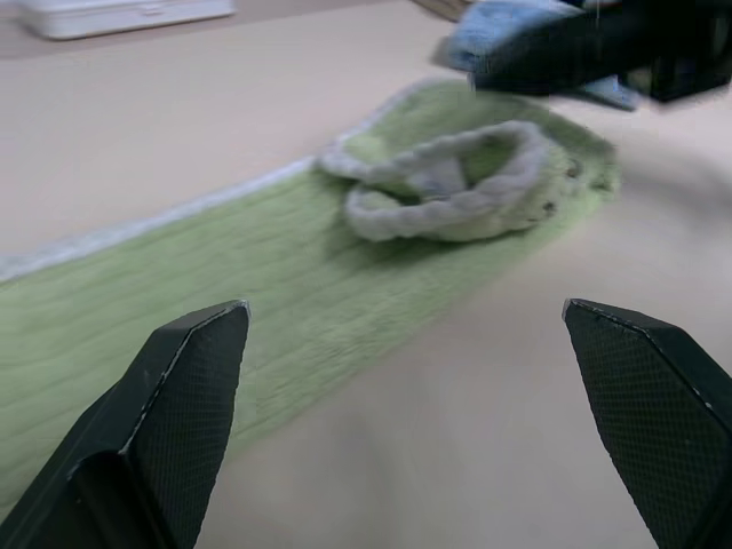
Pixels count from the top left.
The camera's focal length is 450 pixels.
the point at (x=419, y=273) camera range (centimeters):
18.6
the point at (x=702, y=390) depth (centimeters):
6.2
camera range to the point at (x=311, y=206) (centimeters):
21.4
